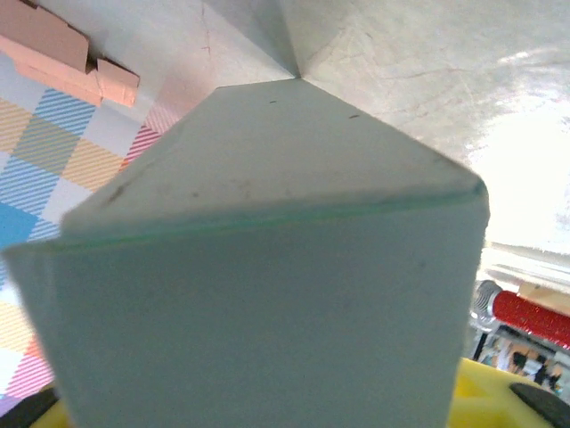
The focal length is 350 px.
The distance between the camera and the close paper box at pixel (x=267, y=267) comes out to 1.6 inches.
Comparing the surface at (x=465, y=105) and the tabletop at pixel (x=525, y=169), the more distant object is the tabletop at pixel (x=525, y=169).
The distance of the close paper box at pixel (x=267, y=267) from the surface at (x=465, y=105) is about 4.5 inches.
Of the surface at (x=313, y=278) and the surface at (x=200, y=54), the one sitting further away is the surface at (x=200, y=54).
